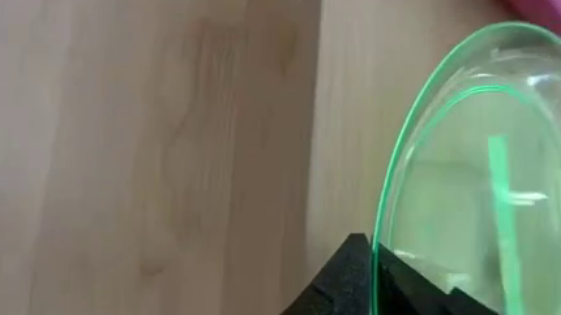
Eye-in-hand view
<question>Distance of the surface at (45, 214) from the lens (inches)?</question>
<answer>8.1</answer>
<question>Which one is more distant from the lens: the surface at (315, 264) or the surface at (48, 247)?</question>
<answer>surface at (48, 247)</answer>
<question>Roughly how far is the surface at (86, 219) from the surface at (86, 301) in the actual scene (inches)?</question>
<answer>1.5</answer>
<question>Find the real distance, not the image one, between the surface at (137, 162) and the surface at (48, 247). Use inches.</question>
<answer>2.2</answer>
